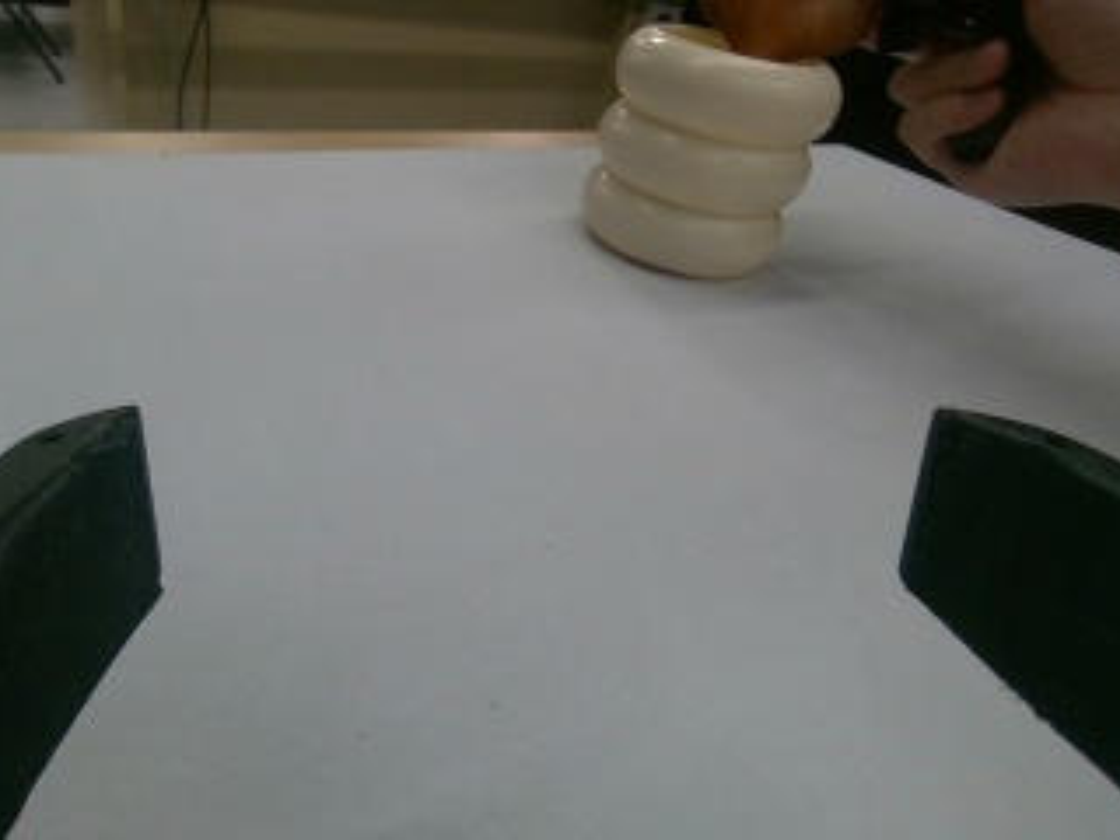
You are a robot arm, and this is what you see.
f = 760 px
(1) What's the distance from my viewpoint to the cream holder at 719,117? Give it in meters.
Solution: It's roughly 0.331 m from the lens.
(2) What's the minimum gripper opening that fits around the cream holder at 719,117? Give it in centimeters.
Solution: It's about 9.9 cm across.
